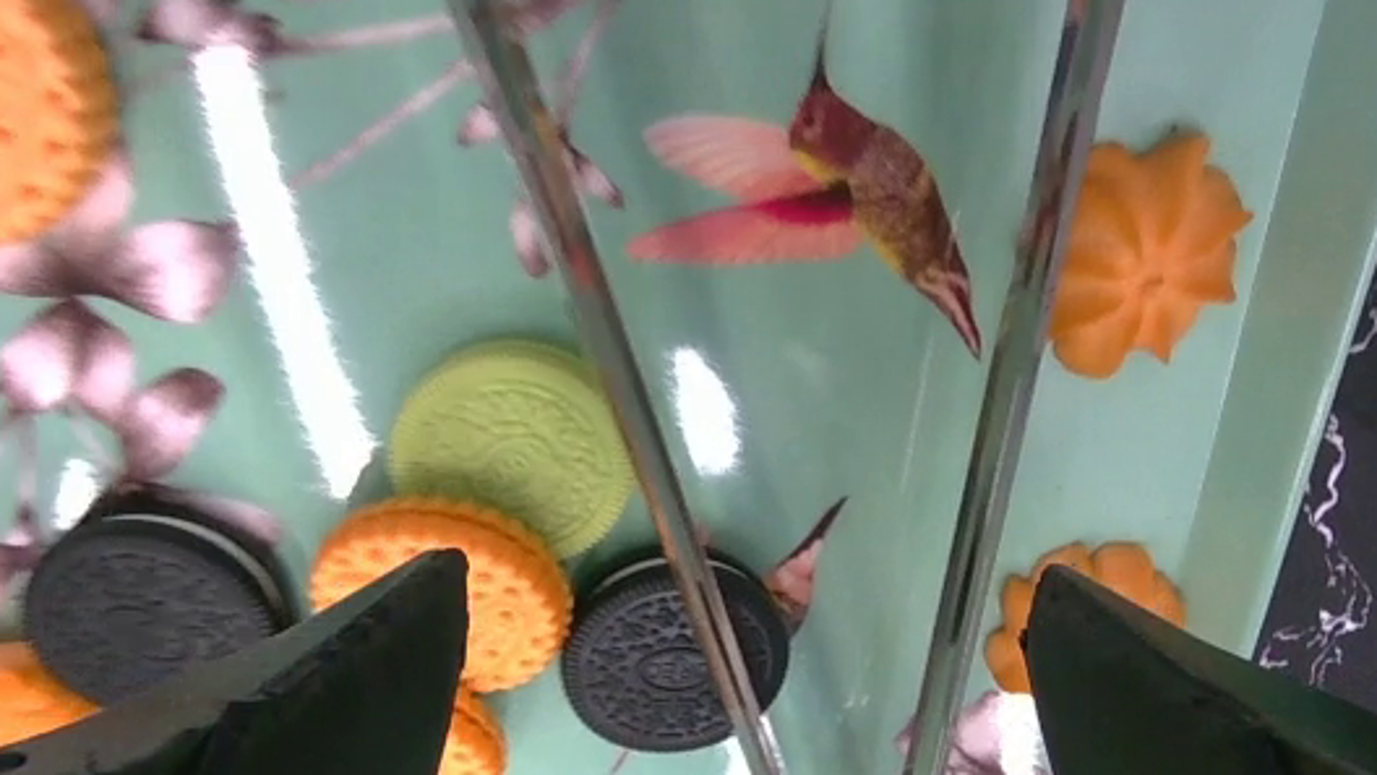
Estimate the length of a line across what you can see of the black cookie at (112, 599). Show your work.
Actual size ≈ 4.3 cm
Edge pixels: (26, 636), (250, 541)
Apparent size = √((250 - 26)² + (636 - 541)²) = 243 px
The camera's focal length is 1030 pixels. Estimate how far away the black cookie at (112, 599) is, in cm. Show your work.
Distance = focal length · actual size / apparent size = 1030 · 4.3 / 243 = 18.2 cm
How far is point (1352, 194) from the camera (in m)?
0.17
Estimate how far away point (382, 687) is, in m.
0.12
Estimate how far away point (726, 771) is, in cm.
23.6
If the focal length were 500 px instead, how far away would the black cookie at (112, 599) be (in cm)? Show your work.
Distance = focal length · actual size / apparent size = 500 · 4.3 / 243 = 8.8 cm
